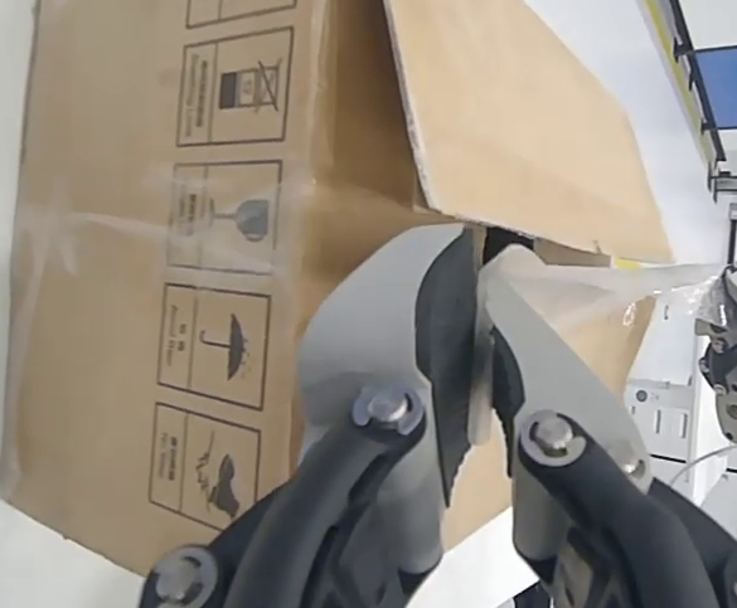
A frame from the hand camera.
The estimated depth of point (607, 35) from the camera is 269.1 cm.
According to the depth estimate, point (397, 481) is 8.9 cm from the camera.
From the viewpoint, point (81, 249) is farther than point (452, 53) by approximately 5.5 cm.
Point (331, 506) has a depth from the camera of 8.1 cm.
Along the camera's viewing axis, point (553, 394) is 9.5 cm out.
